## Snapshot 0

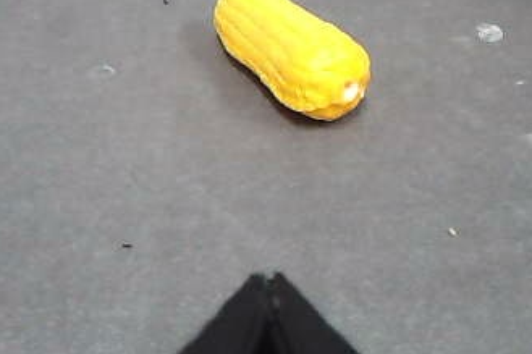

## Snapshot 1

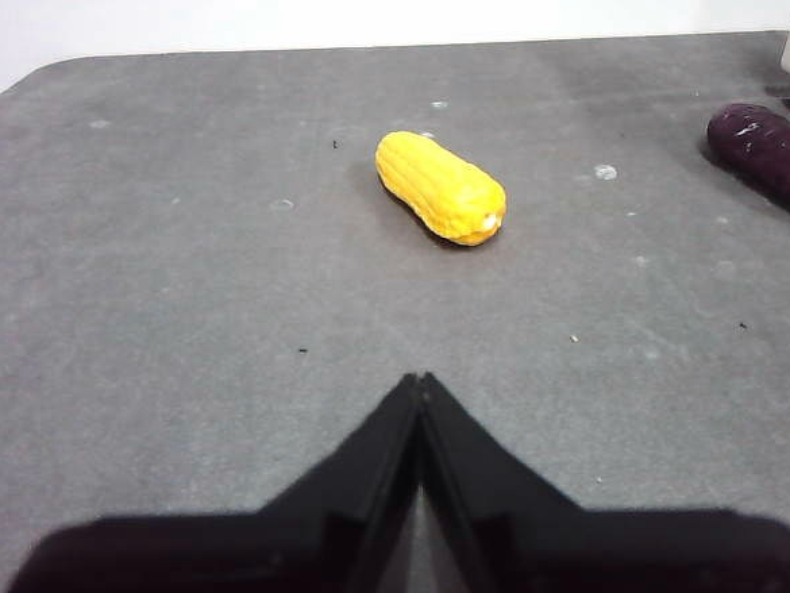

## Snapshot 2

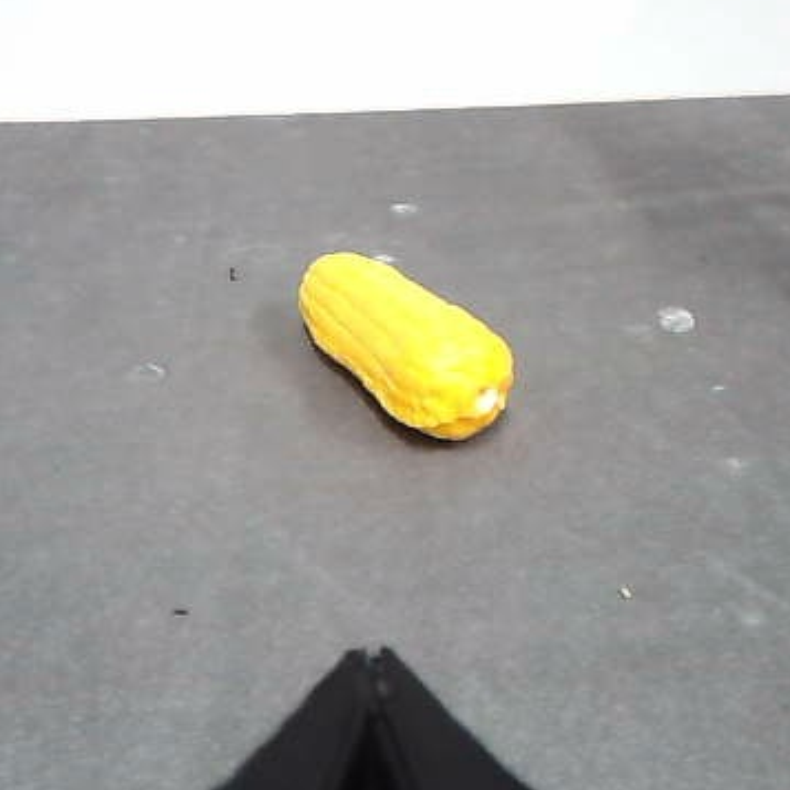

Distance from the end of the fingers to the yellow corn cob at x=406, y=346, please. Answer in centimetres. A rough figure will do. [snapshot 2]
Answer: 25
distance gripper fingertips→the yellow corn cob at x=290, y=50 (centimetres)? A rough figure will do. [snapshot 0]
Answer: 25
